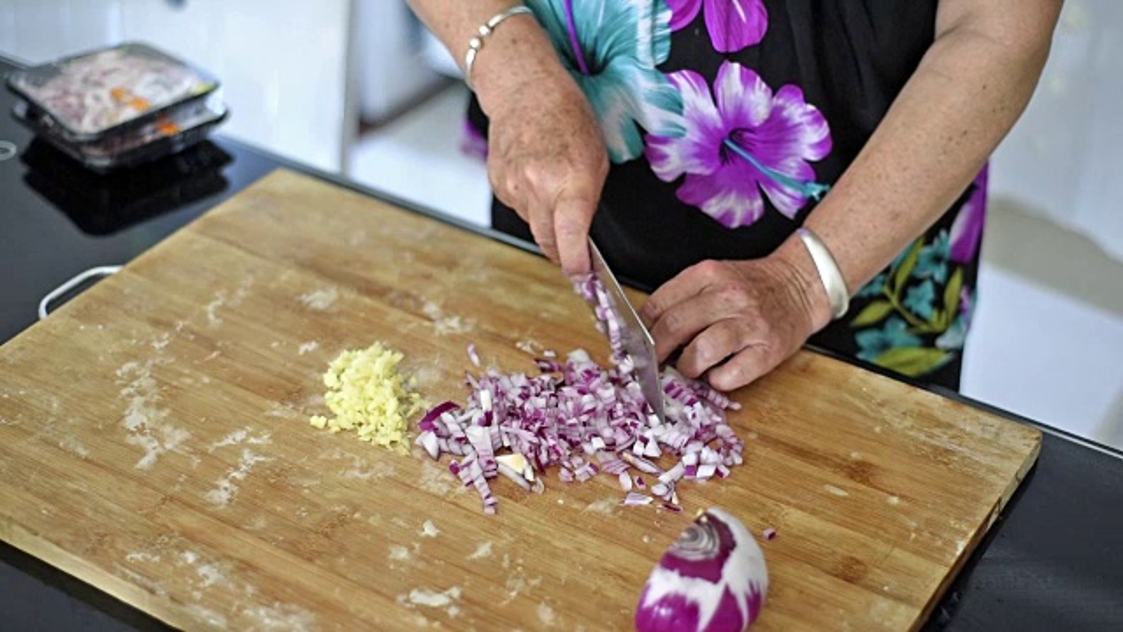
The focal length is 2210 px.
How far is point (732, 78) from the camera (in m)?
1.43
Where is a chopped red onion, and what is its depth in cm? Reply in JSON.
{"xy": [583, 420], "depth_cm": 132.0}
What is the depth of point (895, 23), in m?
1.42
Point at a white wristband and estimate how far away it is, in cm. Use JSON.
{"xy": [827, 272], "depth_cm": 139.5}
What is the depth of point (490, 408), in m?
1.31
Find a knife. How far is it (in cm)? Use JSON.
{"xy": [632, 334], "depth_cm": 134.2}
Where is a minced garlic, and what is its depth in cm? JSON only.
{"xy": [371, 397], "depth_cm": 130.8}
